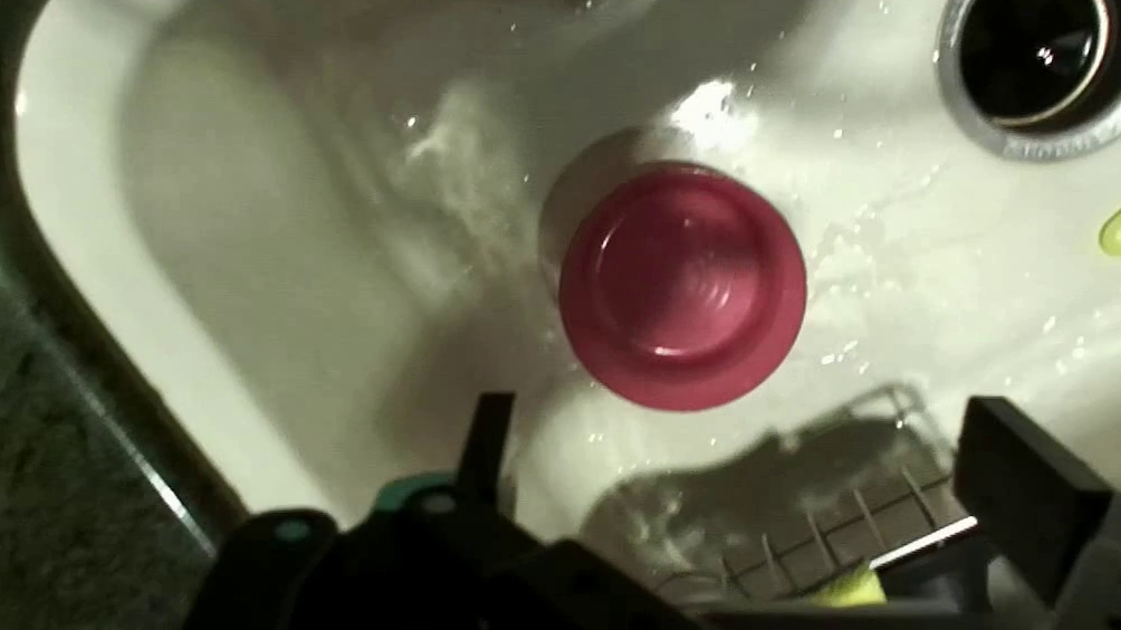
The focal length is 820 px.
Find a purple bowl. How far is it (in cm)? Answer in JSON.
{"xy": [682, 284], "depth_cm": 42.0}
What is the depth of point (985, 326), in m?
0.435
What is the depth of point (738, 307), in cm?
41.8
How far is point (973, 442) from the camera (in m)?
0.154
